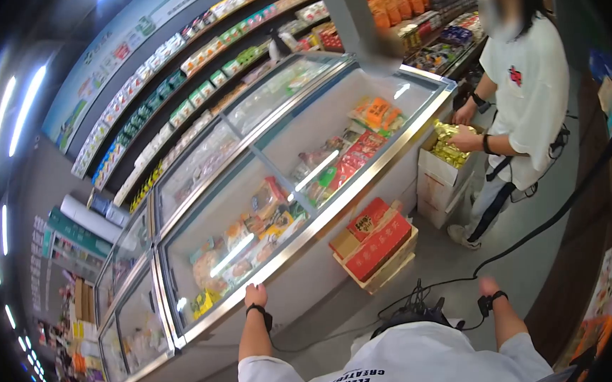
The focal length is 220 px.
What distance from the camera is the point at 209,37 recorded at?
2.25m

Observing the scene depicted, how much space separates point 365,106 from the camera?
1.36 metres

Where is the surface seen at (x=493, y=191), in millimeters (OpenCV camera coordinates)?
(734, -1, 616)

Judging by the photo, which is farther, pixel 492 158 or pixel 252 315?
pixel 492 158

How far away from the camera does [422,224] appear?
4.257 feet

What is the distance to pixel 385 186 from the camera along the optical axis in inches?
35.90

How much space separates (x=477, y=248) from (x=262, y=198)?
1437 mm

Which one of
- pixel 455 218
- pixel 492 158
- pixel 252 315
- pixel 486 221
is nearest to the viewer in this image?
pixel 252 315

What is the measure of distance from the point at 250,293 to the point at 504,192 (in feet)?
3.35

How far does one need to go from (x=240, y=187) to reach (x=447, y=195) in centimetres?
140.7

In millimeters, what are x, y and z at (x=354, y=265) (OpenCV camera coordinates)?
(180, 276, 755)

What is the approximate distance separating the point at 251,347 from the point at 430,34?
2.16 meters

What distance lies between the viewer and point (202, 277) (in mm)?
1119

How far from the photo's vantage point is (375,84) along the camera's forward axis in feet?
4.05

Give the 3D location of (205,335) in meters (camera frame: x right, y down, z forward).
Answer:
(-0.501, 0.713, 0.815)

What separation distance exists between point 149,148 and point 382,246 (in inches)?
137.72

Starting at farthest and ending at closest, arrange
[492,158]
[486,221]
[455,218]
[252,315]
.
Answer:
1. [455,218]
2. [486,221]
3. [492,158]
4. [252,315]

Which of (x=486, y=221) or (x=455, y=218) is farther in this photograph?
(x=455, y=218)

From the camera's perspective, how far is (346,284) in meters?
1.26

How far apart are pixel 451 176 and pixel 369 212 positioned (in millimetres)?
416

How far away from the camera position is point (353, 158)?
1.32 meters

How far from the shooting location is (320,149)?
1.37m
